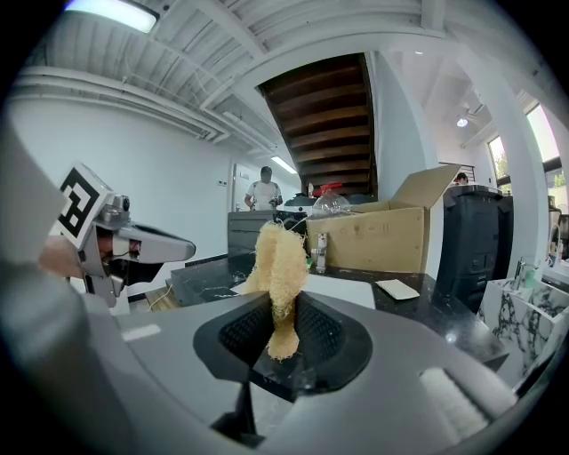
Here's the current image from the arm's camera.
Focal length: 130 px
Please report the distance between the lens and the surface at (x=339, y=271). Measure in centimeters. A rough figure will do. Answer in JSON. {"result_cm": 56}
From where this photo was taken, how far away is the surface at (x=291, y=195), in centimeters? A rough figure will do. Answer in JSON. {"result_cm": 440}
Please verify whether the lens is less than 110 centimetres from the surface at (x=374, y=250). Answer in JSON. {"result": true}
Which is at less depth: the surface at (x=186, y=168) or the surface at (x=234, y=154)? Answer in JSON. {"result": "surface at (x=186, y=168)"}
